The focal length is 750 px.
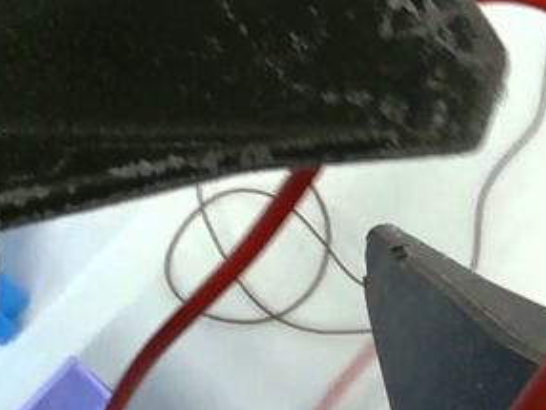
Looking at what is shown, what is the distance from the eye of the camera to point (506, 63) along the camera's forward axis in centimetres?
8.3

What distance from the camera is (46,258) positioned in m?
0.484

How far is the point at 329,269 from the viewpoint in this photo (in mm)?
468

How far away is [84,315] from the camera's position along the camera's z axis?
0.465 m

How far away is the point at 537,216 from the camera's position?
0.475 m

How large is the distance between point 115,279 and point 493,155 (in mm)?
254

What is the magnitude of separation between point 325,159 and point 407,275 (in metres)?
0.051

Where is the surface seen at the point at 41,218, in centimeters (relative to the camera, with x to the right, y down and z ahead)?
(-2.0, 0.1, 6.4)

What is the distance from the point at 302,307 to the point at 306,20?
1.298 feet

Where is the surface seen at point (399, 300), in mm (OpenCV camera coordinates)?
(21, 16, 129)

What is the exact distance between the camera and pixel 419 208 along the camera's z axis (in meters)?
0.482

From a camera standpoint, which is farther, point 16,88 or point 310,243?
point 310,243

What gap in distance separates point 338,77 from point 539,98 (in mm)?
471

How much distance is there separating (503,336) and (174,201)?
414 mm

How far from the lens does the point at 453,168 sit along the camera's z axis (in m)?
0.492

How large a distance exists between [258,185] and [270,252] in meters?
0.048

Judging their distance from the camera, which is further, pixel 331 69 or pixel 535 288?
pixel 535 288

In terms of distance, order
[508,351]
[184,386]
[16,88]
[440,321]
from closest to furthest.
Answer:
[16,88], [508,351], [440,321], [184,386]

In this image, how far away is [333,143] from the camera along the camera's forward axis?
7.9cm

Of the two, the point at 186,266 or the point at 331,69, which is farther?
the point at 186,266

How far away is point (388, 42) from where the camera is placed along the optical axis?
76 mm

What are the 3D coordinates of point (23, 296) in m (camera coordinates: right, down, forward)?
(-0.159, 0.059, 0.466)

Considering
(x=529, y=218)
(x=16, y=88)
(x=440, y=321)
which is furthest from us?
(x=529, y=218)
